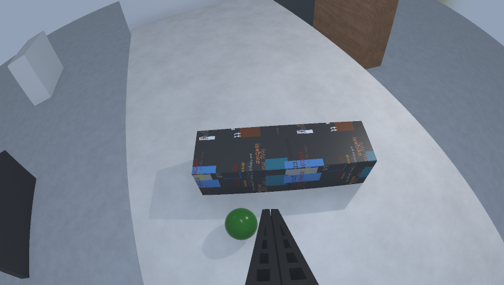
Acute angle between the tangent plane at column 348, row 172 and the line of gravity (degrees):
0 deg
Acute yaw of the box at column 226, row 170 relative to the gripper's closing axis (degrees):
2 deg
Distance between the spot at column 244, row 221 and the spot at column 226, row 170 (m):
0.063 m
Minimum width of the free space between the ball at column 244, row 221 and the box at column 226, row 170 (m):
0.031 m
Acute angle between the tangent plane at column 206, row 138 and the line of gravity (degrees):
90 deg
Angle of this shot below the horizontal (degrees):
52 deg
